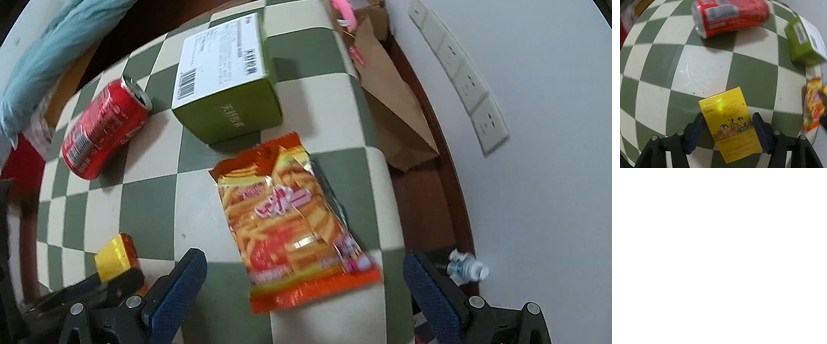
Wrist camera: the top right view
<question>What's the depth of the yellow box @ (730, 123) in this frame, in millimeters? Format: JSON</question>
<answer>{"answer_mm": 108}</answer>
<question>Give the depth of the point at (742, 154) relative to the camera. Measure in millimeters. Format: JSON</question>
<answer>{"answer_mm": 100}</answer>
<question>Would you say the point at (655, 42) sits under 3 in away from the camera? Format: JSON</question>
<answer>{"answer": false}</answer>
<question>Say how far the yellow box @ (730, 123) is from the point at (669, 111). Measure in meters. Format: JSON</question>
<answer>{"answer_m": 0.09}</answer>
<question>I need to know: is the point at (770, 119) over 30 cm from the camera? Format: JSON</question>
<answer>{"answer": false}</answer>
